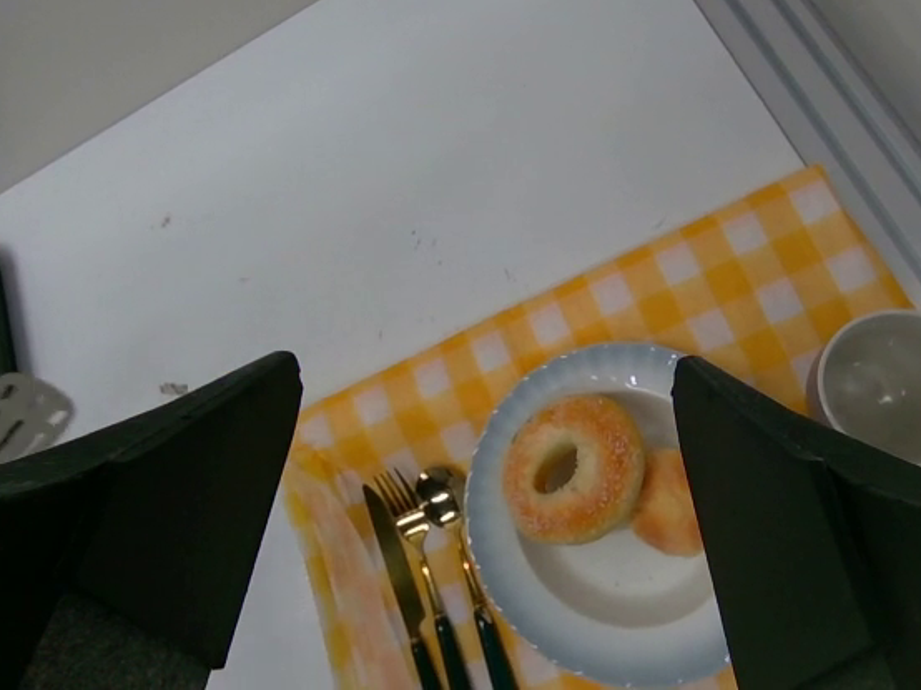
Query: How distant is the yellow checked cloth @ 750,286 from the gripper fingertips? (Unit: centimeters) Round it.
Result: That's about 35 centimeters.
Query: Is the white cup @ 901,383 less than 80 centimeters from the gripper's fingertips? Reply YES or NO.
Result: YES
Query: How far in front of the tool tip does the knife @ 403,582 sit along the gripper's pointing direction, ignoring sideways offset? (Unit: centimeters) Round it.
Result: 6 centimeters ahead.
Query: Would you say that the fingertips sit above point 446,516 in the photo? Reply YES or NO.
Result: YES.
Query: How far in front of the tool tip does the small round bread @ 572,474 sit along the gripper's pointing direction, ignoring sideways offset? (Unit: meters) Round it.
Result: Around 0.10 meters forward.
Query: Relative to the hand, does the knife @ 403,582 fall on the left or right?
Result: Left for the knife @ 403,582.
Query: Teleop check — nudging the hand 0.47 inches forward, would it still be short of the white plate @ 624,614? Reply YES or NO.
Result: YES
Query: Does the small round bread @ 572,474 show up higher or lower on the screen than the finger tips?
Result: In the image, the small round bread @ 572,474 appears lower than the finger tips.
